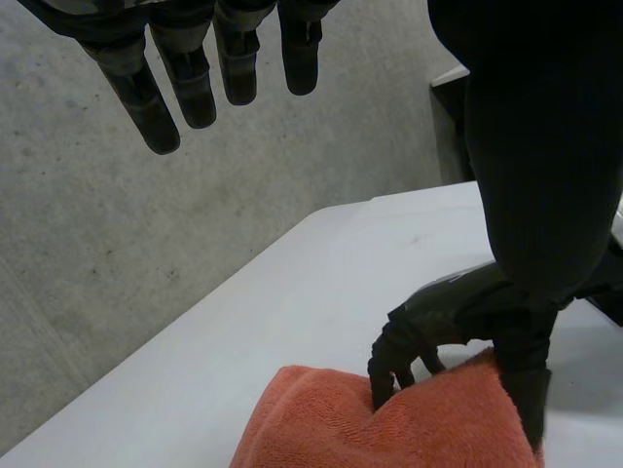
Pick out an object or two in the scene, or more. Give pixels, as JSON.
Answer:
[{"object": "towel", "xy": [389, 429]}]

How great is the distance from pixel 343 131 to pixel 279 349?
0.831m

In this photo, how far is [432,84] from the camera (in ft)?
5.466

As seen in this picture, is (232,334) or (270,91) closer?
(232,334)

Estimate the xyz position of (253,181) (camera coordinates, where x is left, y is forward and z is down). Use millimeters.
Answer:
(135, 878, -127)

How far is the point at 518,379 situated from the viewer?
9.36 inches

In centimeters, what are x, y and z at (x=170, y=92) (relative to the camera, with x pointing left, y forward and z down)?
(27.3, 73.3, -28.0)

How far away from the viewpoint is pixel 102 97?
2.101 feet

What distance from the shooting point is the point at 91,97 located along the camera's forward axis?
2.062 feet

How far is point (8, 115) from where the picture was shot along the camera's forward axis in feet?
1.782

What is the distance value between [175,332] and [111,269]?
0.150 metres

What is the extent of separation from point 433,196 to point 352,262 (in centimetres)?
25.2

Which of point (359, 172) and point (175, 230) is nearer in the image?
point (175, 230)

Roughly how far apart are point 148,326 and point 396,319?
53.9cm

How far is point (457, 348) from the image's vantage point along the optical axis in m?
0.365

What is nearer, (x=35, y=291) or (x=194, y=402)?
(x=194, y=402)

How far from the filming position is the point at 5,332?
52.4 cm

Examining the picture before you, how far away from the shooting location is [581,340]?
0.322 metres
